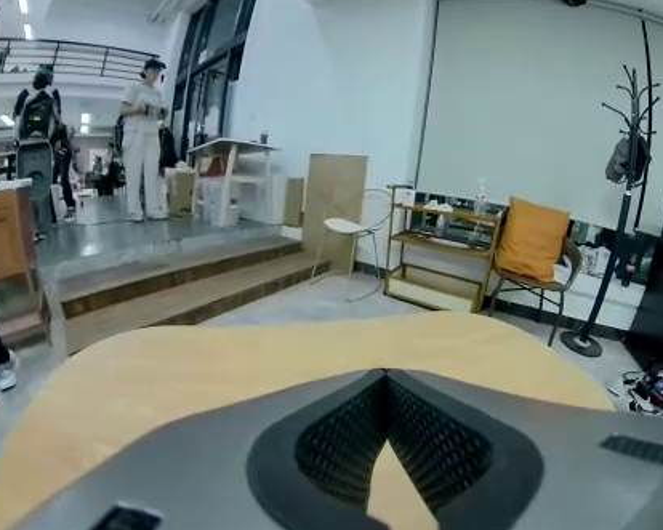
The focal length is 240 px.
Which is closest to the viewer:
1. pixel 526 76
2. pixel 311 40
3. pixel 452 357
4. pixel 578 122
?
pixel 452 357

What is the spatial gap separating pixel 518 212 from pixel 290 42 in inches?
109.77

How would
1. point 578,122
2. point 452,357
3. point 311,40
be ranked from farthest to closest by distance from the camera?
1. point 311,40
2. point 578,122
3. point 452,357

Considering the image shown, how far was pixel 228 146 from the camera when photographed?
200.2 cm

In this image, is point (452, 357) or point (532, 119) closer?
point (452, 357)

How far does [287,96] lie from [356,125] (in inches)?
38.00

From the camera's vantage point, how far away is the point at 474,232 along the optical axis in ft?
5.340

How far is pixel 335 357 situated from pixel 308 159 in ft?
7.036

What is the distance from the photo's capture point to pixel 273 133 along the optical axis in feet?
7.997

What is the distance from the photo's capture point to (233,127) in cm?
319.2

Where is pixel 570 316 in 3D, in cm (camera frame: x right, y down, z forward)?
(163.6, 39.3, 117.0)

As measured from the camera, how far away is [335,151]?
201.4cm

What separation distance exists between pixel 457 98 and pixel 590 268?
1.637 meters

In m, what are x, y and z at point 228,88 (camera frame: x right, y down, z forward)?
(-1.765, -2.741, 3.326)

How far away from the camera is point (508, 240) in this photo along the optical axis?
1.182 meters

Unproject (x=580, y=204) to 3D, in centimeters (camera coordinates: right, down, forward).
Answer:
(168.0, -41.5, 109.1)

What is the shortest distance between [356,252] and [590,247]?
73.58 inches

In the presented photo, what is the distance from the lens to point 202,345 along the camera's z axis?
44.1 centimetres

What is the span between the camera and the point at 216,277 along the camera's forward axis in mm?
1607

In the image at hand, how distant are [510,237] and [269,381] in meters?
1.444

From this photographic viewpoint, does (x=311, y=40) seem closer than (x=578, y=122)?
No

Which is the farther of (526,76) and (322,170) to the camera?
(322,170)

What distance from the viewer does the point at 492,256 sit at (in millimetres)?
1175
